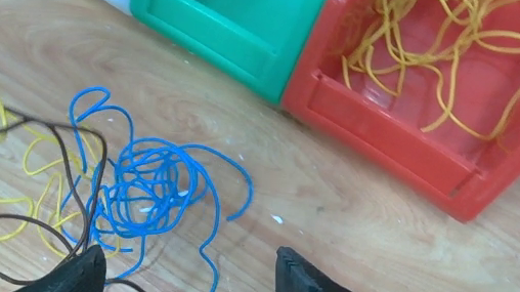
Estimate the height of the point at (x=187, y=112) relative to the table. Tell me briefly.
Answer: The point at (x=187, y=112) is 0.0 centimeters above the table.
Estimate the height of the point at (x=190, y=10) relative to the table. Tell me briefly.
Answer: Measured up from the table, the point at (x=190, y=10) is at 4.4 centimeters.
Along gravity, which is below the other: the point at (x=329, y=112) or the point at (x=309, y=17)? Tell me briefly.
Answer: The one that's lower is the point at (x=329, y=112).
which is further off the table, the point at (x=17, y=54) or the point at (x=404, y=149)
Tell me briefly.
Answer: The one that's higher is the point at (x=404, y=149).
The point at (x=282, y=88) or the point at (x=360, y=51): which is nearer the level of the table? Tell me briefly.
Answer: The one that's lower is the point at (x=360, y=51).
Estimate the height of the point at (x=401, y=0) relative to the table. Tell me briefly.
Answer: Measured up from the table, the point at (x=401, y=0) is at 2.7 centimeters.
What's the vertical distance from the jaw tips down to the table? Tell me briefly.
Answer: To bring its tips level with the table, the hand must descend 11.8 centimeters.
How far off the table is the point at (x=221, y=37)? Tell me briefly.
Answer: The point at (x=221, y=37) is 4.1 centimeters above the table.
